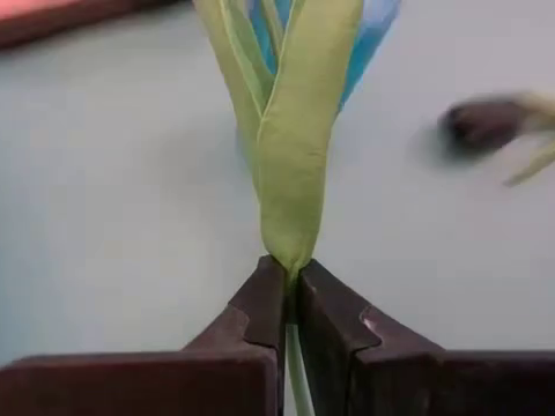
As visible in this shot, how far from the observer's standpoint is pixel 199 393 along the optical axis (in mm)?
35

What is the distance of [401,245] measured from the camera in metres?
0.239

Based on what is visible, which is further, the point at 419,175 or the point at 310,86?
the point at 419,175

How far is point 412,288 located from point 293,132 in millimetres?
171

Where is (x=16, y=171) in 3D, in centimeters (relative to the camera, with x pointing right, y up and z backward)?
(-15.6, 2.2, -21.3)

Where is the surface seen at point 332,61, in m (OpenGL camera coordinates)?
(0.014, 0.037, -0.095)

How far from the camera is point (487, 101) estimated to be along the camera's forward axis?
27.6cm

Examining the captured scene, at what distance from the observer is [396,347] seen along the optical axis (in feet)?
0.195

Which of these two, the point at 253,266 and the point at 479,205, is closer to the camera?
the point at 253,266

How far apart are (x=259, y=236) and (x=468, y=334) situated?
13.9 centimetres

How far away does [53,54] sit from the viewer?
23.6 cm

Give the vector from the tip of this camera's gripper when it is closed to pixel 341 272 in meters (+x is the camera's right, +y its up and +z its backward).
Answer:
(0.035, -0.019, -0.119)

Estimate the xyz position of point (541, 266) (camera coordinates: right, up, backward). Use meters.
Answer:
(0.170, -0.038, -0.249)

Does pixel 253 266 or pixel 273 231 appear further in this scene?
pixel 253 266

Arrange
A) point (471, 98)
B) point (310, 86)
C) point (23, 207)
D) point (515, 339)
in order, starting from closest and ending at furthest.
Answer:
1. point (310, 86)
2. point (23, 207)
3. point (515, 339)
4. point (471, 98)

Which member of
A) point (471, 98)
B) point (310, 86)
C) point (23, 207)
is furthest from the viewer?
point (471, 98)

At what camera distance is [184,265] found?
21.5 cm

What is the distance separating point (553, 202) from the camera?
0.263 metres

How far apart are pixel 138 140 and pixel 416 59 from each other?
0.206 metres

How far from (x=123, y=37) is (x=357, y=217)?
0.198 metres

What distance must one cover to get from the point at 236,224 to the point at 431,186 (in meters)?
0.132

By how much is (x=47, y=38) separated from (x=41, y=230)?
0.129 meters

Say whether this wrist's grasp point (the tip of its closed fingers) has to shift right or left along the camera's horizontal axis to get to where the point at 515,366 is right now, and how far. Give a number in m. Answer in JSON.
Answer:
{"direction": "right", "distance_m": 0.018}

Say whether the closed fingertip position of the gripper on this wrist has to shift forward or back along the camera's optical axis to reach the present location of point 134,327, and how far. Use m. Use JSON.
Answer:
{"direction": "forward", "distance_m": 0.091}

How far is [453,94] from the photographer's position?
276mm

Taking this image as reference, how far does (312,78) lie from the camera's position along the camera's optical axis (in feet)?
0.312

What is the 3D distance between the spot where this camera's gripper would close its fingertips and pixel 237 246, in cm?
11.7
